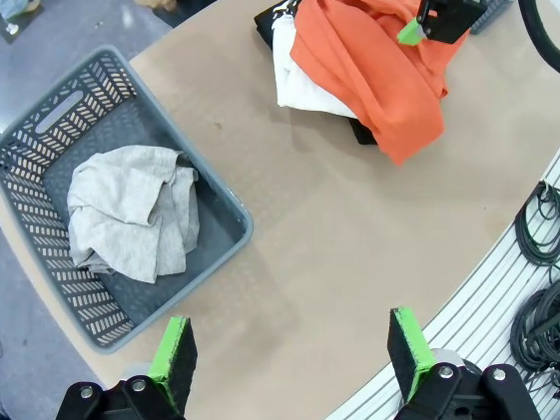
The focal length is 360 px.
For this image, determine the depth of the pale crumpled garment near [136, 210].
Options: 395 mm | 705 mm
395 mm
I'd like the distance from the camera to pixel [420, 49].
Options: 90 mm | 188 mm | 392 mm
392 mm
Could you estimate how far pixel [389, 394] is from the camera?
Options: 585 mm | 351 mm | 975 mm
585 mm
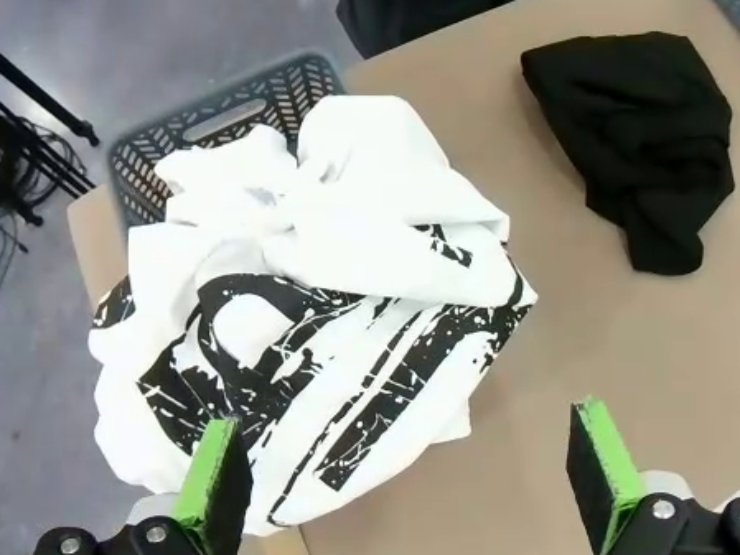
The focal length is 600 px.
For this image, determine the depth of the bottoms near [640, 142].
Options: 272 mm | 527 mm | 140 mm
527 mm
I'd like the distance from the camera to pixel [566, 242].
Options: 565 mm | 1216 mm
565 mm
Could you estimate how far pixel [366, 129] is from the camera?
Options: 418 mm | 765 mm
418 mm
